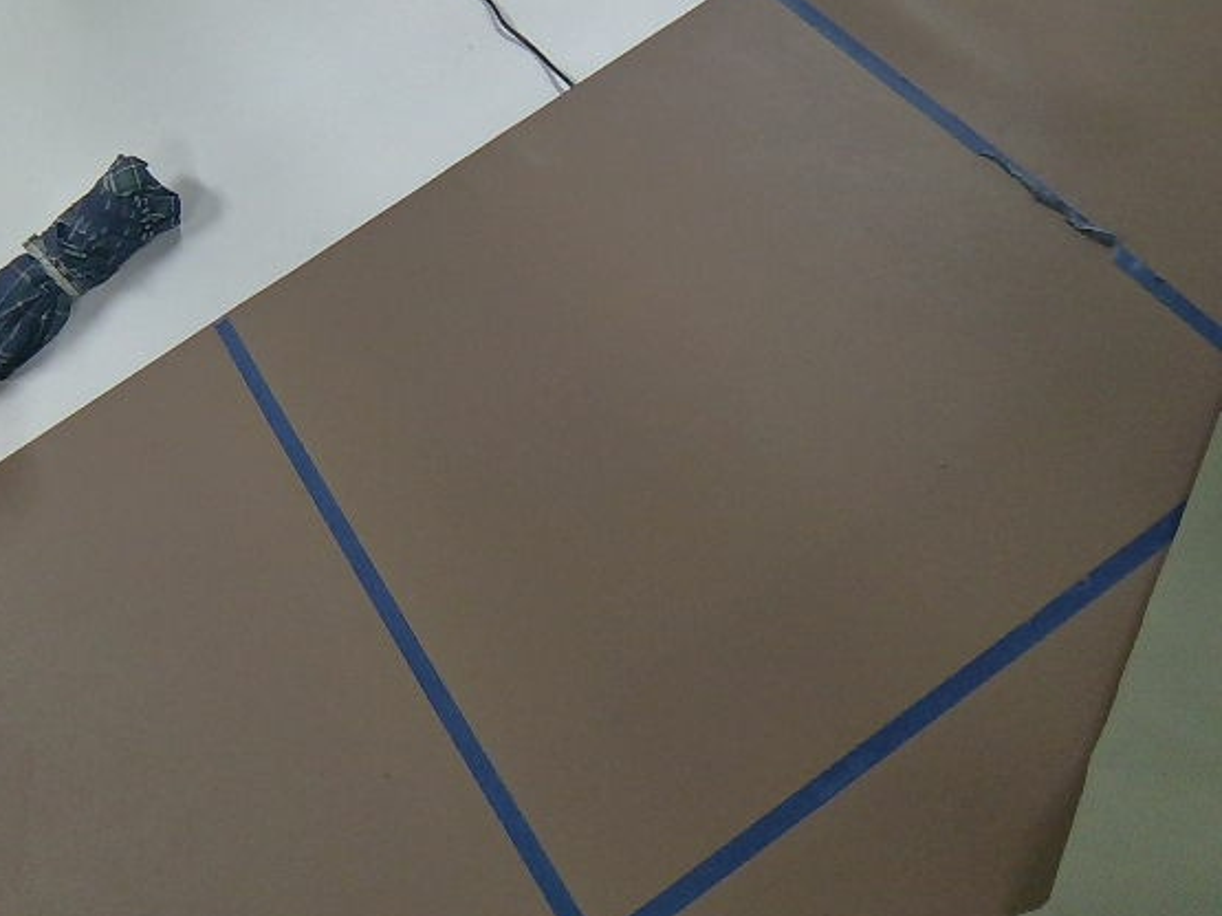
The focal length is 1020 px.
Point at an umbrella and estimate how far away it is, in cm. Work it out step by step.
Position in the image: (20, 309)
Edges: (6, 266), (61, 326)
Span in pixels = √((61 − 6)² + (326 − 266)²) = 81 px
Real span ≈ 5.8 cm
Distance from the camera = focal length × real span ÷ span in pixels = 1020 × 5.8 ÷ 81 = 73.0 cm
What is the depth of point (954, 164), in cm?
56.0
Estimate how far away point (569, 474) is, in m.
0.526
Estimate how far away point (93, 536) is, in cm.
56.8
